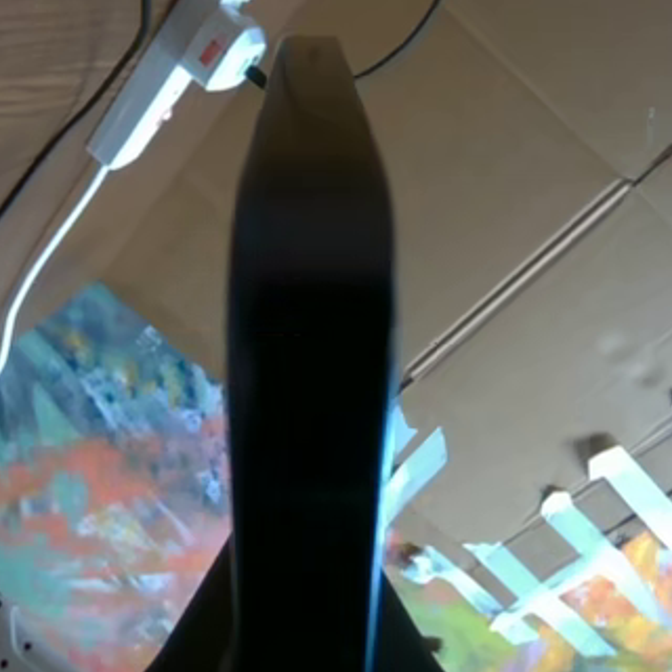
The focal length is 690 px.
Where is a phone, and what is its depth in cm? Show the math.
Location: (307, 320)
Endpoints: (228, 366), (394, 370)
Apparent span = √((394 - 228)² + (370 - 366)²) = 166 px
Real span ≈ 1.2 cm
Depth = focal length · real span / apparent span = 690 · 1.2 / 166 = 5.0 cm
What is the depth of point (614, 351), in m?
0.916
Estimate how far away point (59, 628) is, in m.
1.392
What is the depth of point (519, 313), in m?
0.920
